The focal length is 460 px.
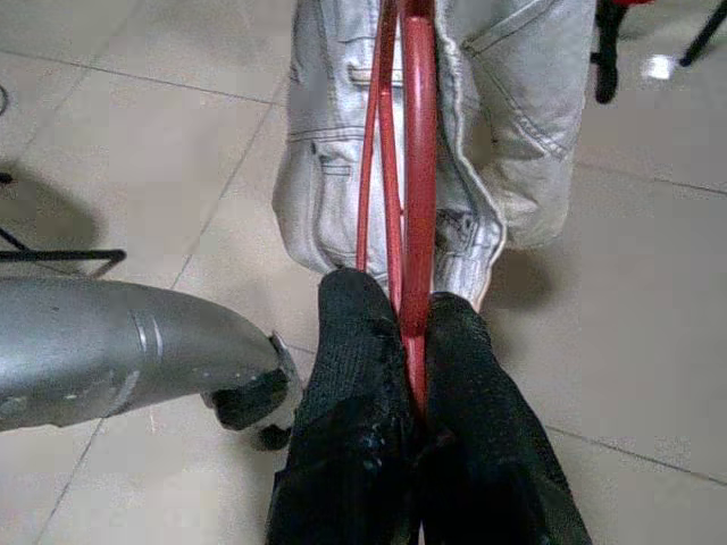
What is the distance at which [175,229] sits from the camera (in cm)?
100.5

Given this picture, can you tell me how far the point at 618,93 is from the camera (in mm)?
990

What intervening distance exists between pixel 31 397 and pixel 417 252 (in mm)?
296

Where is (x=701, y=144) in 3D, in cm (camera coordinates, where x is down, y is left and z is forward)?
(-25.2, -67.6, 91.0)

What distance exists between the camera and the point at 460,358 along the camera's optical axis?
70 millimetres

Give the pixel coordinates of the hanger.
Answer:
(412,183)

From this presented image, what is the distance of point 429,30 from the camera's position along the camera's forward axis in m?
0.070

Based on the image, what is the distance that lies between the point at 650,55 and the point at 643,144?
26.0 centimetres

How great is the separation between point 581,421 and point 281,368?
0.513m

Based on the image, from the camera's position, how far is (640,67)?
3.323ft

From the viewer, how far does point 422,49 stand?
0.069 m

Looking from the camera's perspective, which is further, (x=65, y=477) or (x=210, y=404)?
(x=65, y=477)

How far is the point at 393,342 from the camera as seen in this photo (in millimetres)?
71

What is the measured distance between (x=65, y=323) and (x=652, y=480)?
0.793 meters

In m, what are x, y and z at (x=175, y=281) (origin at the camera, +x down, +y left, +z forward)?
(0.022, 0.383, 0.940)

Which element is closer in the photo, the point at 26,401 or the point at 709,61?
the point at 26,401

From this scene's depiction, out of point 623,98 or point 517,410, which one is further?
point 623,98

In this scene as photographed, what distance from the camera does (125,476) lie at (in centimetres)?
79.0
